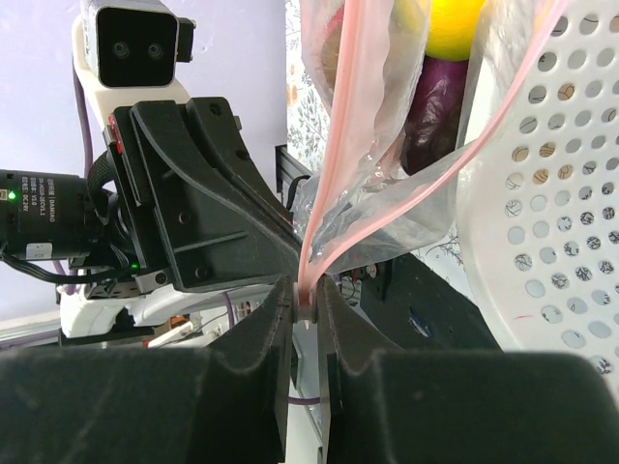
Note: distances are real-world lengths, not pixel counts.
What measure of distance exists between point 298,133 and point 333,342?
0.576 metres

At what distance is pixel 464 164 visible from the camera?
5.76 inches

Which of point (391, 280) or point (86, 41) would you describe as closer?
point (86, 41)

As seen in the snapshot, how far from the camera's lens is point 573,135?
0.156 metres

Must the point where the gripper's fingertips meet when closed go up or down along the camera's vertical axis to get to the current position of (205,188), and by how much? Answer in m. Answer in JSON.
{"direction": "up", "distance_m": 0.040}

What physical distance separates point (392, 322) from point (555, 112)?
12.10 inches

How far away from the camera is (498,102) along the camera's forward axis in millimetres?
143

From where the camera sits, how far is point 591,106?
0.151m

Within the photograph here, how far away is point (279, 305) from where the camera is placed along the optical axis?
0.357ft

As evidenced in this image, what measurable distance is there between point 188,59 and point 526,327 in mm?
226

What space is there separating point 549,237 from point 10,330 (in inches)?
33.99

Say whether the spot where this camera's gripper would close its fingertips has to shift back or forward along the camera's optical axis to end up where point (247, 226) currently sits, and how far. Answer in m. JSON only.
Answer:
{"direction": "forward", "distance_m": 0.019}

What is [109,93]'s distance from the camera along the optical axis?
0.621 ft

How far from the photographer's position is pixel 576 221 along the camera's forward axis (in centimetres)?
16.8

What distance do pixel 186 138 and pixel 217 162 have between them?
18mm

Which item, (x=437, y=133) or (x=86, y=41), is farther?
(x=437, y=133)

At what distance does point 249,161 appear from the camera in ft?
0.601

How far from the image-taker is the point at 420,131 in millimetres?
231

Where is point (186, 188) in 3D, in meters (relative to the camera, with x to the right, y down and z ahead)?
(-0.060, -0.023, 0.183)

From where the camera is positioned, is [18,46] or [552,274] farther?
[18,46]

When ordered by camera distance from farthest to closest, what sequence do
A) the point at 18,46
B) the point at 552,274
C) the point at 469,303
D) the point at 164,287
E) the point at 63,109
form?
the point at 63,109, the point at 18,46, the point at 164,287, the point at 469,303, the point at 552,274

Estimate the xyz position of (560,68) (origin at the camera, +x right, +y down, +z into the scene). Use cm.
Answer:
(9.4, -6.3, 14.1)

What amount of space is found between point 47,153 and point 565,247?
27.59 inches

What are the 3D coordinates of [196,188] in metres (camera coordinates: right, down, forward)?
(-0.049, -0.021, 0.166)

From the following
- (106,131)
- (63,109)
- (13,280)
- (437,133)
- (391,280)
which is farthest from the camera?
(13,280)

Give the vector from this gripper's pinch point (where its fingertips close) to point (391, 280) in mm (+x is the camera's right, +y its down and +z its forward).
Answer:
(90, 29, 263)

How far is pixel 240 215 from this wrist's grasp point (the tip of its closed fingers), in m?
0.045
